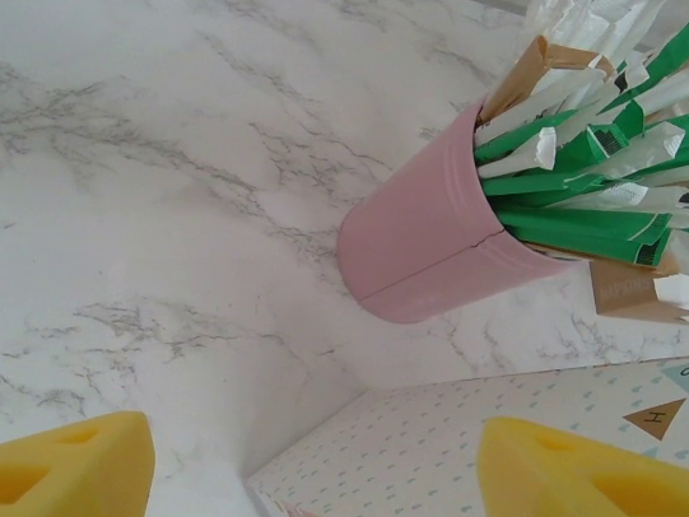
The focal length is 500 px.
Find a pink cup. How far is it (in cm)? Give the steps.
Pixel: (428, 257)
Edge pixels: (401, 169), (470, 302)
Apparent size = sqrt((470 - 401)^2 + (302 - 169)^2) = 150 px
Physical size ≈ 9.2 cm
Distance from the camera = focal length * physical size / apparent size = 500 * 9.2 / 150 = 30.7 cm
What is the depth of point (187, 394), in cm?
31.1
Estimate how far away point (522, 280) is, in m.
0.266
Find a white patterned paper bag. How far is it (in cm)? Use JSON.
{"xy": [440, 460], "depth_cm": 19.0}
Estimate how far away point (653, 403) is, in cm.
14.5
